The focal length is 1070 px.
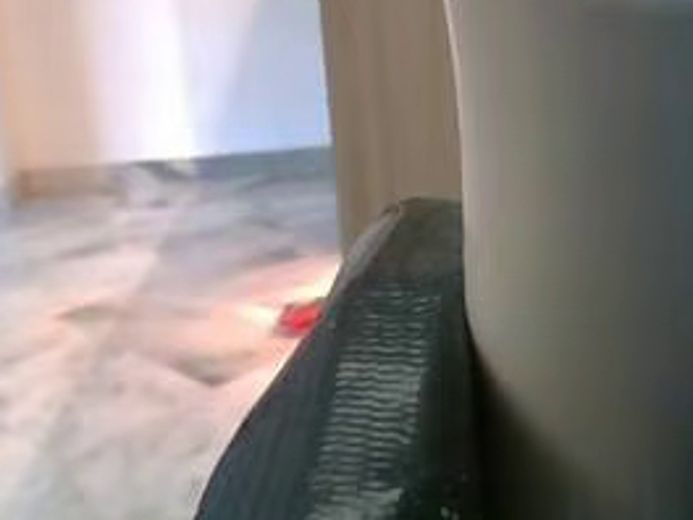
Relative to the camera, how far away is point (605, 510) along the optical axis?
0.232ft

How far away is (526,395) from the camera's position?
0.07m

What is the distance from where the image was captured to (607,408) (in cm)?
6.6

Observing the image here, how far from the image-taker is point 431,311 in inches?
2.73

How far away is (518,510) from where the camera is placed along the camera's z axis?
7.1 cm

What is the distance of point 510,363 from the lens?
67mm

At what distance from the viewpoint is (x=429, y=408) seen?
62 millimetres

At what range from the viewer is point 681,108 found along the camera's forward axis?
58 millimetres

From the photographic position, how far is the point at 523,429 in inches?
2.69
